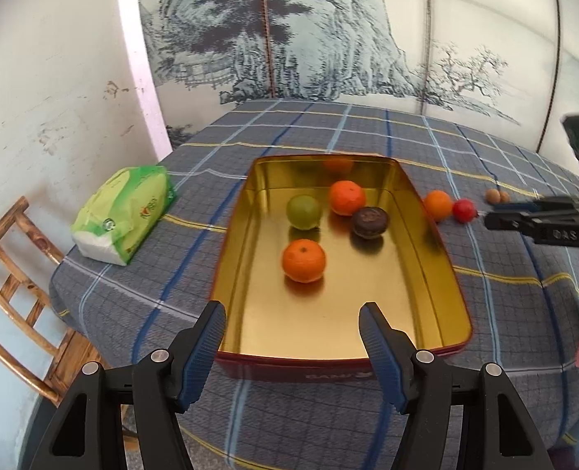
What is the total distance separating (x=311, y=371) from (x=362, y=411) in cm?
5.6

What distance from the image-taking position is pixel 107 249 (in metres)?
0.23

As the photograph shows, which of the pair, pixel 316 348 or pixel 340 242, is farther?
pixel 340 242

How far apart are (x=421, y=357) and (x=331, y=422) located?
11.3 cm

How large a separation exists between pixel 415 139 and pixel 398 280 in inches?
14.68

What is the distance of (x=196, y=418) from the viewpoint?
0.492ft

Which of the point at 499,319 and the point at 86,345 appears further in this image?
the point at 86,345

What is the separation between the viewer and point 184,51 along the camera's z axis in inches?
26.64

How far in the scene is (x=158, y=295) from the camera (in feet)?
0.72

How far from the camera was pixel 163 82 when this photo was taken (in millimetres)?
776

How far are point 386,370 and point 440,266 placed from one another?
0.470 feet

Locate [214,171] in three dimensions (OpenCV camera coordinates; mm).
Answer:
(-119, -102, 385)

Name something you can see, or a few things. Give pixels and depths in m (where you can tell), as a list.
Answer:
- green fruit (303, 212): 0.254 m
- wooden chair (5, 290)
- dark brown fruit (370, 221): 0.246 m
- gold-lined red tin (435, 244): 0.193 m
- green tissue pack (125, 215): 0.247 m

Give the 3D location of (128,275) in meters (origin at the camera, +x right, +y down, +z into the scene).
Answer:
(-0.178, 0.044, 0.239)

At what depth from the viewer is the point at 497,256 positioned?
0.23m

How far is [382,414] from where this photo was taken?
0.14 metres

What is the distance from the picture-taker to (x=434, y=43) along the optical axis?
0.51 metres

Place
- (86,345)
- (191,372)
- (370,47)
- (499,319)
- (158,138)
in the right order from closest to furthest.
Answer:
(191,372) → (499,319) → (86,345) → (370,47) → (158,138)
